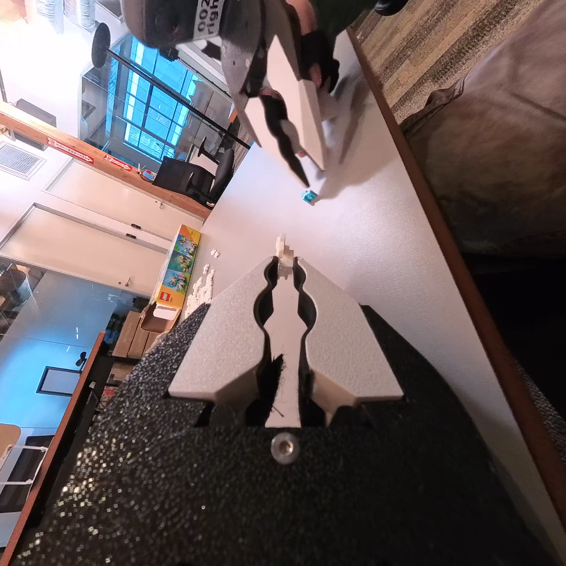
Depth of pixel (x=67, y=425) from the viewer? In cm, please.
about 127.0 cm
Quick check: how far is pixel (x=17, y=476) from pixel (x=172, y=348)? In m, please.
about 2.661 m
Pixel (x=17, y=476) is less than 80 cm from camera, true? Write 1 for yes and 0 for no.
0
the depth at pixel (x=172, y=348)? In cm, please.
about 7.6 cm
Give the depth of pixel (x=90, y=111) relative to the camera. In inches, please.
about 169.4 in
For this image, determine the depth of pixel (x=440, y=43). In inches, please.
about 44.2 in
